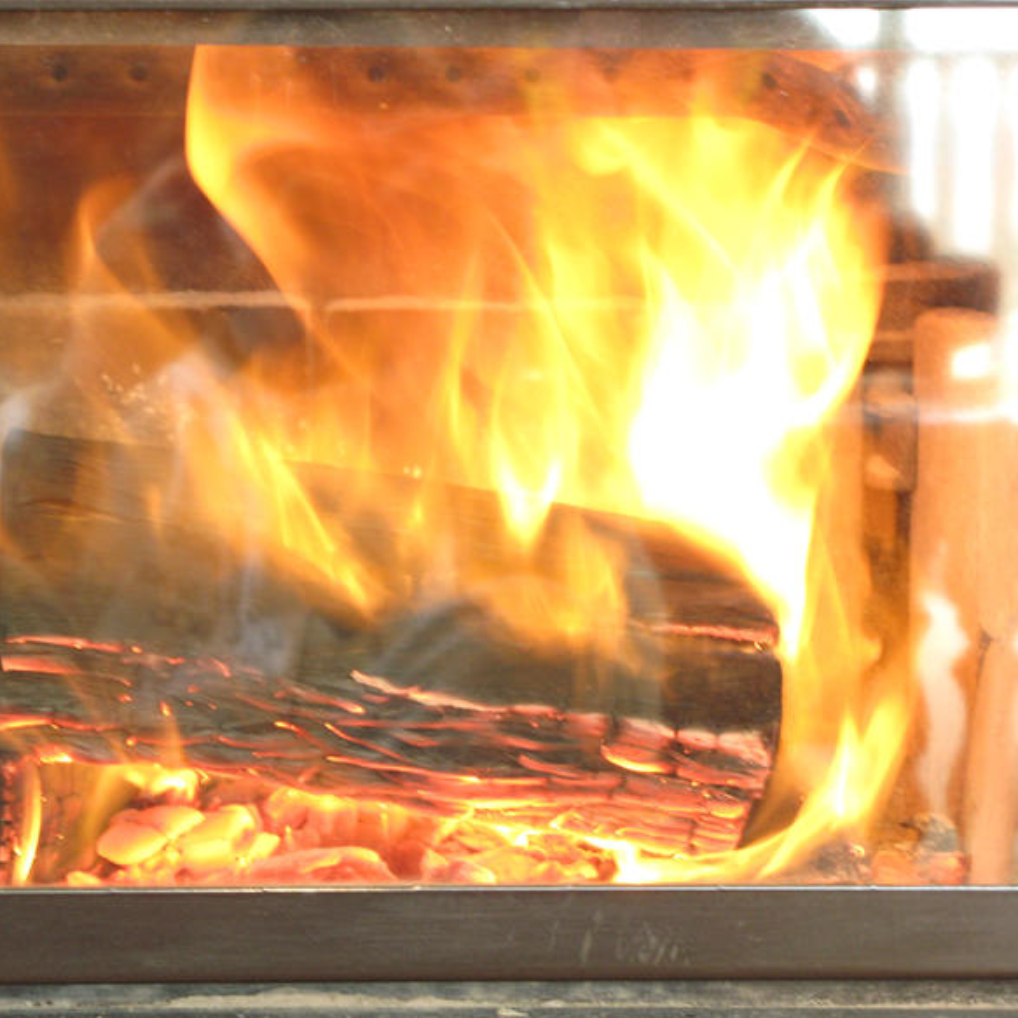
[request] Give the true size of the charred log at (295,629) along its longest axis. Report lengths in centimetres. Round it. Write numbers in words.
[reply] Twenty-five centimetres.
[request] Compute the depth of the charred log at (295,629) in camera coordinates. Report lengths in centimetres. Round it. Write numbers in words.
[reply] Sixty-nine centimetres.
